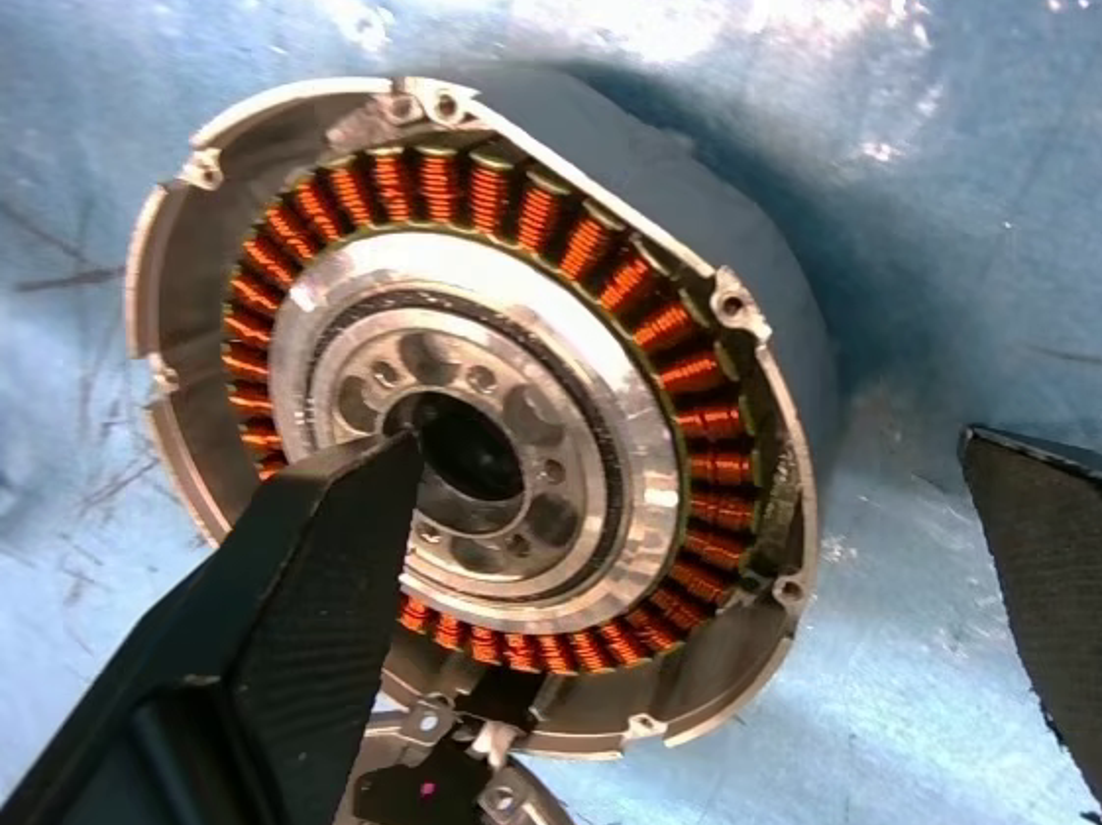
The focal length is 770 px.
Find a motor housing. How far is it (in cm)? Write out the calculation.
Pixel: (474, 413)
Endpoints: (201, 132), (792, 634)
Size in pixels = sqrt((792 - 201)^2 + (634 - 132)^2) = 775 px
Actual size ≈ 10.0 cm
Distance from the camera = focal length * actual size / size in pixels = 770 * 10.0 / 775 = 9.9 cm
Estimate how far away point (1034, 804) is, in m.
0.132
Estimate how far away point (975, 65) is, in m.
0.086
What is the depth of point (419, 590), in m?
0.116
